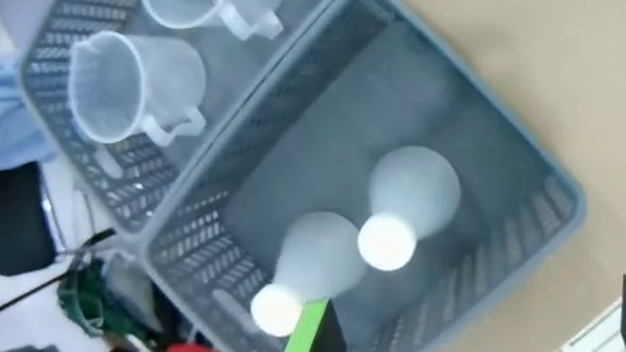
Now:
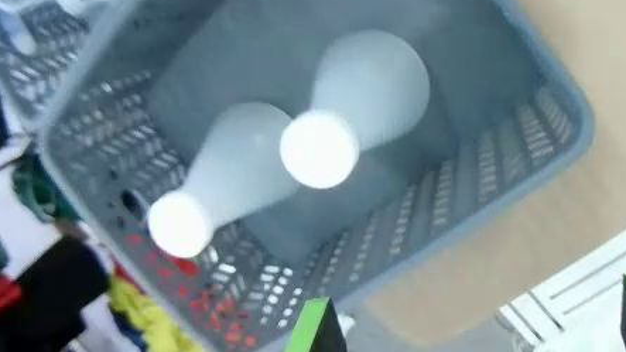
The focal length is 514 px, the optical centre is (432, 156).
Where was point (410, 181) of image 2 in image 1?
[452, 265]
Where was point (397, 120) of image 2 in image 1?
[439, 216]
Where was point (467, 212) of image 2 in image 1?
[500, 278]
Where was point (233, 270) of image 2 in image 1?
out of view
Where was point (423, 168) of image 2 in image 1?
[461, 253]
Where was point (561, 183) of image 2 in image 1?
[575, 251]
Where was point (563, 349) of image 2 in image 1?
out of view
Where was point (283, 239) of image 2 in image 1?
[348, 324]
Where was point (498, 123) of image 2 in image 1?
[517, 210]
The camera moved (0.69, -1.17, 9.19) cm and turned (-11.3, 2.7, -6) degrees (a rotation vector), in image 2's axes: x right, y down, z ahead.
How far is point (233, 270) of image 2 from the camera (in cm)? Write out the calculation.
In image 1: out of view, so can't triangulate
Depth by eye ≈ 38.9 cm
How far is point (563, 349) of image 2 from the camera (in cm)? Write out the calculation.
In image 1: out of view, so can't triangulate
Depth by eye ≈ 59.6 cm
